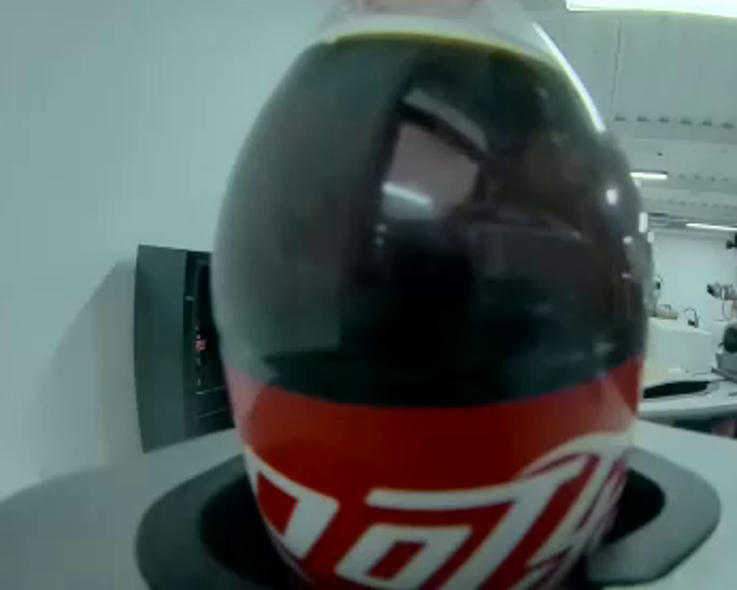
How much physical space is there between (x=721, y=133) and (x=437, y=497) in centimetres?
422.2

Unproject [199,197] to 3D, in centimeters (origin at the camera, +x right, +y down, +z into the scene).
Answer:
(-60.4, -32.9, 107.7)

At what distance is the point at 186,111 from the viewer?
0.953m

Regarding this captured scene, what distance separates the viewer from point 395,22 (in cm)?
5.1

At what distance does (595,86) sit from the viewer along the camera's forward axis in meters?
2.008

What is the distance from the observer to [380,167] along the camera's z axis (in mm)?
52

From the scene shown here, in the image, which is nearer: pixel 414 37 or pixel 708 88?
pixel 414 37

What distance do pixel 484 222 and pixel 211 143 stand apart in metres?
1.285

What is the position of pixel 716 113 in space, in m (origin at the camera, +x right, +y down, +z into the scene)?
(3.192, -1.687, 1.621)

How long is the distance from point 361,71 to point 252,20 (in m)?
1.497

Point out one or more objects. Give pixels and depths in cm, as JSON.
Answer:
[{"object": "drink", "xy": [427, 363], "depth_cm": 5.2}]

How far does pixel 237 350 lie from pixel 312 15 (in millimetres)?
1774

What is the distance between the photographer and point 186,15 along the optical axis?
82.4 centimetres

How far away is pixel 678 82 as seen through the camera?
1509 mm

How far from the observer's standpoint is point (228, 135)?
110.9 cm

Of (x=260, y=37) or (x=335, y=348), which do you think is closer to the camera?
(x=335, y=348)

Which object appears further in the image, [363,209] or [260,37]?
[260,37]

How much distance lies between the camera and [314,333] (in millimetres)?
57
